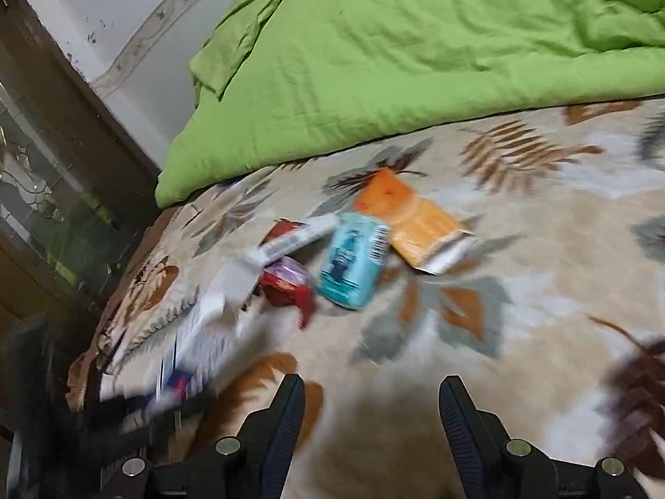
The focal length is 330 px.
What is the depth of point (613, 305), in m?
0.174
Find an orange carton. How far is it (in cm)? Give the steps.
Location: (429, 238)
Edges: (394, 247), (430, 201)
Apparent span = √((430 − 394)² + (247 − 201)²) = 58 px
Physical span ≈ 4.8 cm
Depth = focal length × physical span / apparent span = 330 × 4.8 / 58 = 27.3 cm
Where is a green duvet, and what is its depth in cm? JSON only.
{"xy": [393, 28], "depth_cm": 39.6}
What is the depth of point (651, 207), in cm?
19.6
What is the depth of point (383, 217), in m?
0.278
